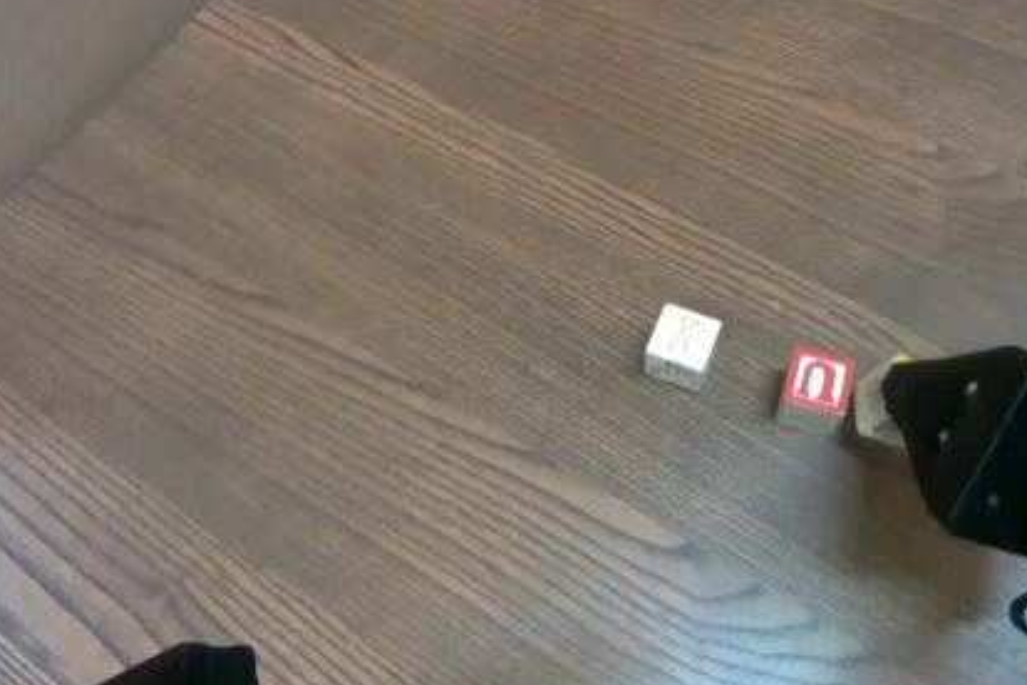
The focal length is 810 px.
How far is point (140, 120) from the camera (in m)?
0.497
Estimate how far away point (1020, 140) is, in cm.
47.3
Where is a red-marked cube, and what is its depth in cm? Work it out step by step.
Location: (814, 393)
Opposite edges: (808, 428), (826, 353)
Span in the image = sqrt((826 - 808)**2 + (428 - 353)**2) = 77 px
Actual span ~ 3.8 cm
Distance = focal length * actual span / span in the image = 810 * 3.8 / 77 = 40.0 cm
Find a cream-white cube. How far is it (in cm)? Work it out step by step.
Location: (683, 341)
Opposite edges: (670, 380), (692, 314)
Span in the image = sqrt((692 - 670)**2 + (380 - 314)**2) = 70 px
Actual span ~ 3.5 cm
Distance = focal length * actual span / span in the image = 810 * 3.5 / 70 = 40.5 cm
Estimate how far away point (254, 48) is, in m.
0.516
